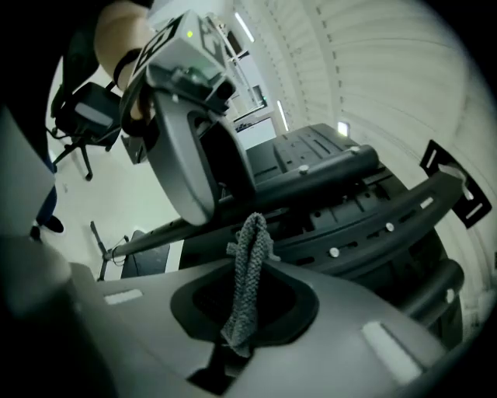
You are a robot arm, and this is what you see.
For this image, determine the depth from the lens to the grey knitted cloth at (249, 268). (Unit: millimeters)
77 mm
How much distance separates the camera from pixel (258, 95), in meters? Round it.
3.53 m
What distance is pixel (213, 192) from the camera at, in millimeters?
66 mm
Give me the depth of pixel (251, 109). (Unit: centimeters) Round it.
387 cm
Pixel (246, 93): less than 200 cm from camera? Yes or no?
no
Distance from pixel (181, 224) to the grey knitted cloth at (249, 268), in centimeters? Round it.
20 cm
